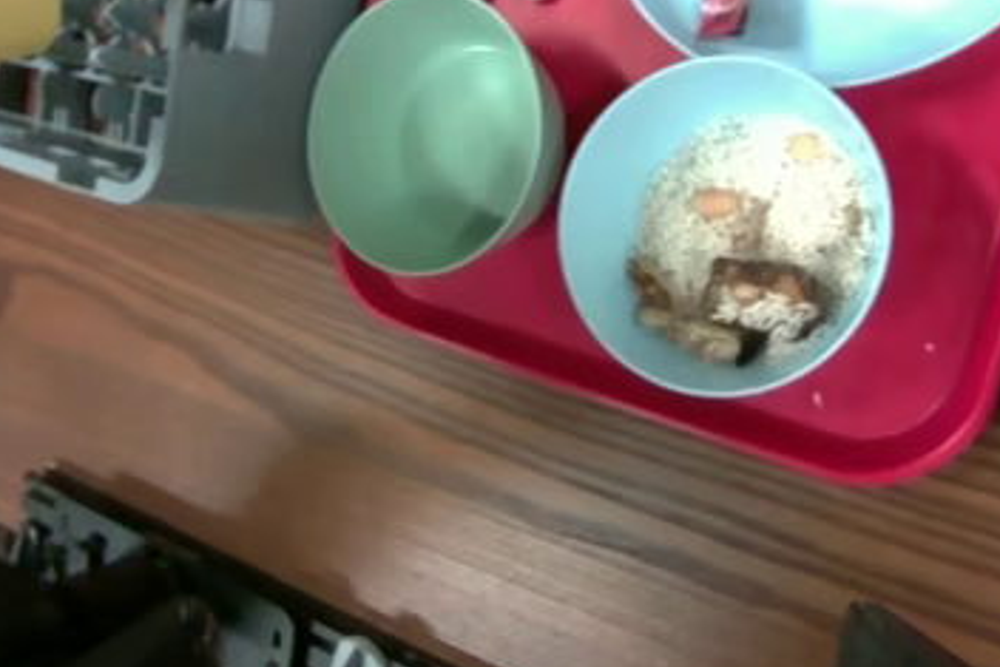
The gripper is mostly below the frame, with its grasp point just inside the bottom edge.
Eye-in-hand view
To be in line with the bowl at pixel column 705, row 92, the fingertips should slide 6.6 centimetres to the right.
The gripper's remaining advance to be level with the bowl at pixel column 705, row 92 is 27.3 centimetres.
